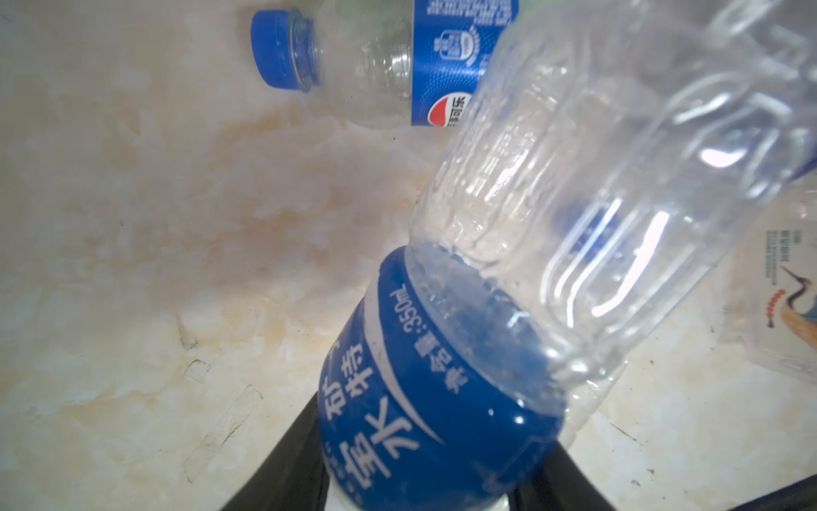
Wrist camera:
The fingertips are nine centimetres off the floor.
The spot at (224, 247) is zero centimetres above the floor.
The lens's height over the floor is eighteen centimetres.
